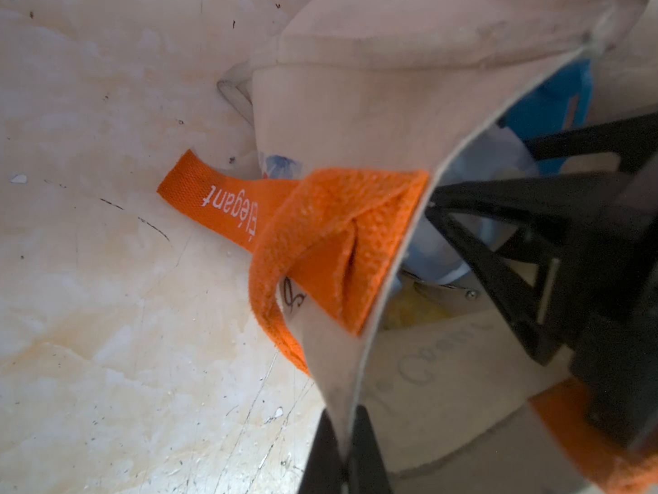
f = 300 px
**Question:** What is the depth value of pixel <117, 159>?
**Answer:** 22 cm.

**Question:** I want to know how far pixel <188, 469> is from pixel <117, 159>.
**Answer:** 21 cm.

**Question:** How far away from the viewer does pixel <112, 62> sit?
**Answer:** 22 cm.

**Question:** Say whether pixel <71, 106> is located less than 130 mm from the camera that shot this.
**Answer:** No.

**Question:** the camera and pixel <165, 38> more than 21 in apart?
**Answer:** No.

